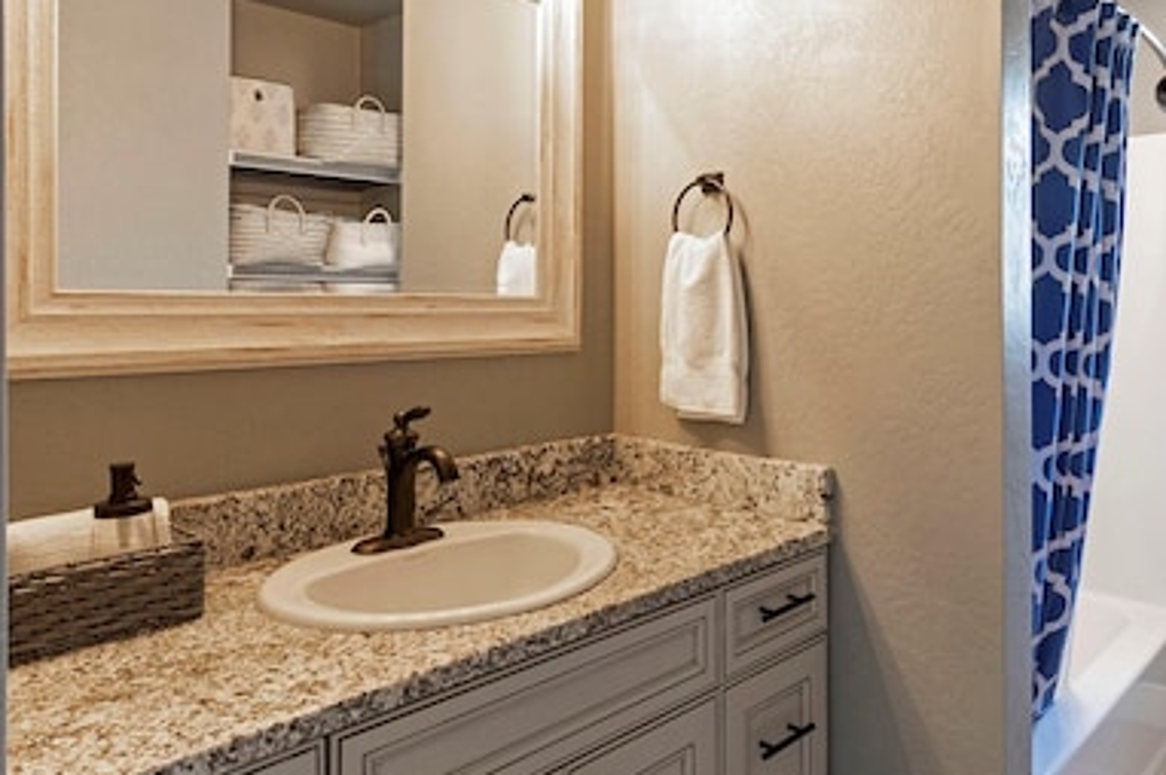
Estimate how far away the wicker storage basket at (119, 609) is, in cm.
102.0
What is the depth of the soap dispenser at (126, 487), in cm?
110.4
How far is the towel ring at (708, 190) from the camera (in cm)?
173.7
